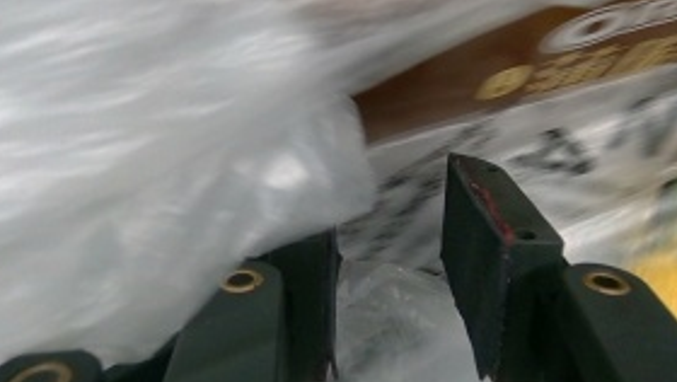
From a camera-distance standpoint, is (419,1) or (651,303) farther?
(419,1)

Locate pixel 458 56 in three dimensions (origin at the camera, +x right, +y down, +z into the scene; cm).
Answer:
(2.6, -3.0, 11.5)

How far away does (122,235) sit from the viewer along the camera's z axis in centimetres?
9.6

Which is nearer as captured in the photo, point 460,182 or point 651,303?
point 651,303

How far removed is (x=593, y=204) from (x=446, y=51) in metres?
0.06

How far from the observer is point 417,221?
0.411 feet

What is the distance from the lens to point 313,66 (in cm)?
10.3

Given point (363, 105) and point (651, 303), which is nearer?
point (651, 303)

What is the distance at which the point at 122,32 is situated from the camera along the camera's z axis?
0.10m

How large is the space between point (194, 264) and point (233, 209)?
1.2 centimetres

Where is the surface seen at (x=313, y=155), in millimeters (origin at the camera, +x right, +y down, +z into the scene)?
(-5, -7, 97)

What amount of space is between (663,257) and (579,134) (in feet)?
0.14

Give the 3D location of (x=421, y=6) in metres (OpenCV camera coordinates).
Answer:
(0.018, -0.040, 0.111)

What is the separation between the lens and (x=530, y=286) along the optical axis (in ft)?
0.25

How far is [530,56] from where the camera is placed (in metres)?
0.12

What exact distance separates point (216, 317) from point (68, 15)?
0.07 meters

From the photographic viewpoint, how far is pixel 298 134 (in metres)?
0.10

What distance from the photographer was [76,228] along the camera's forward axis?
0.10 metres

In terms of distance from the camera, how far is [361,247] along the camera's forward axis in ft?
0.41

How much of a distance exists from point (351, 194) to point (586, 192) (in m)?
0.07
